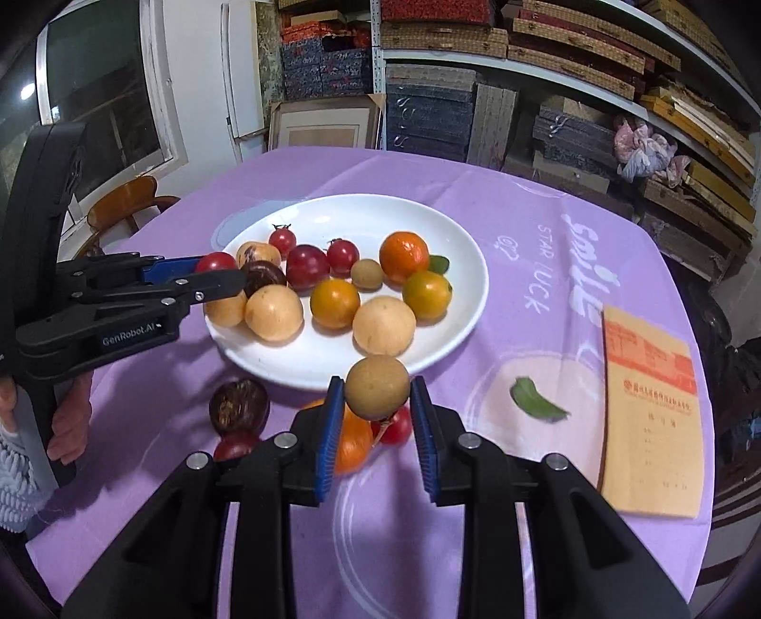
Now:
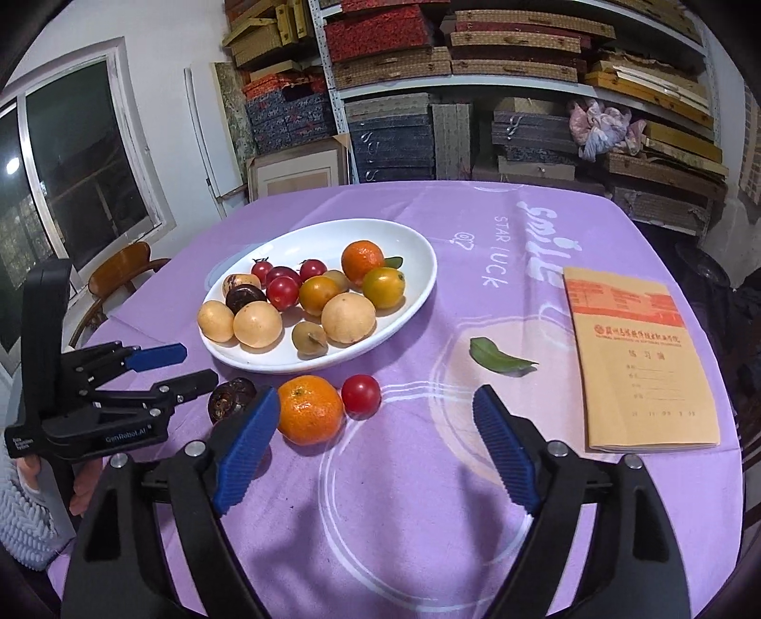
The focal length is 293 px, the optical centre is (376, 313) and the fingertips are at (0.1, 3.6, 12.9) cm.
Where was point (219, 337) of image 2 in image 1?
[227, 321]
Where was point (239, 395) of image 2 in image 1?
[248, 402]
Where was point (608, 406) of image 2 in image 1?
[622, 468]
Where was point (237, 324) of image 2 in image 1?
[250, 309]
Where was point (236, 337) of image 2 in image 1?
[247, 323]
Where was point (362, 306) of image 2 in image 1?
[403, 317]
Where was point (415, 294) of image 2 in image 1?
[462, 312]
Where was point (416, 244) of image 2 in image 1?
[467, 249]
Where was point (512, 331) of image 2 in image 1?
[550, 369]
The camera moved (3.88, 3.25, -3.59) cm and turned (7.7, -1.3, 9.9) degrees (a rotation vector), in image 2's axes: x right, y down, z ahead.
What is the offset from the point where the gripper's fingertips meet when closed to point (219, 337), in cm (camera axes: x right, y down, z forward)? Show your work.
Same point in image 1: (227, 321)
Lens distortion: significant, but it mostly cancels in the depth
Without the rotation = (227, 321) rotated by (-7.7, 1.3, -9.9) degrees = (240, 386)
Disparity in y = 386 - 337 = 49 px
Pixels from centre = 386 - 313 = 73 px
Depth = (focal length × move down - pixels from centre × move ahead) / disparity = (293 × 3.25 - 73 × (-3.59)) / 49 = (952.25 - (-262.07)) / 49 = 1214.32 / 49 = 24.8 cm
Right of the camera ≈ -14.9 cm
Down from the camera ≈ 2.3 cm
From the fingertips = (right, down, depth) - fingertips = (-14.9, 2.3, 24.8) - (0.1, 3.6, 12.9) = (-15.0, -1.3, 11.9) cm
Would closing now pinch that exact spot? no
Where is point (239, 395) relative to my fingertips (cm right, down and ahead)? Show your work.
Same point in image 1: (248, 402)
Lens distortion: significant, but it mostly cancels in the depth
Without the rotation = (248, 402) rotated by (-7.7, 1.3, -9.9) degrees = (270, 468)
Disparity in y = 468 - 395 = 73 px
Pixels from centre = 468 - 313 = 155 px
Depth = (focal length × move down - pixels from centre × move ahead) / disparity = (293 × 3.25 - 155 × (-3.59)) / 73 = (952.25 - (-556.45)) / 73 = 1508.7 / 73 = 20.7 cm
Right of the camera ≈ -10.8 cm
Down from the camera ≈ 6.5 cm
From the fingertips = (right, down, depth) - fingertips = (-10.8, 6.5, 20.7) - (0.1, 3.6, 12.9) = (-10.9, 2.9, 7.8) cm
Would closing now pinch that exact spot? no
